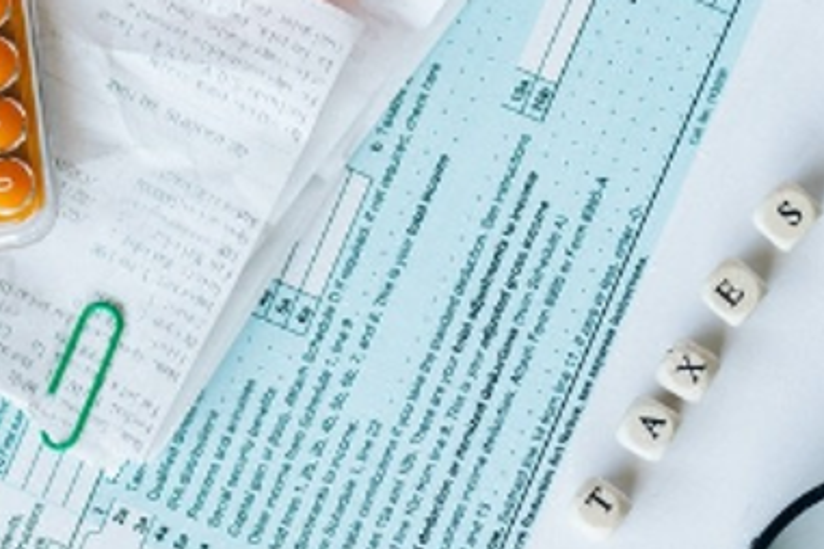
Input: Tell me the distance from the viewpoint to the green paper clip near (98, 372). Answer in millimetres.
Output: 488 mm.
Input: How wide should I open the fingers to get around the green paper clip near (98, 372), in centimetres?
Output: 0.9 cm.
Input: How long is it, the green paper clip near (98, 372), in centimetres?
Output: 3.0 cm.
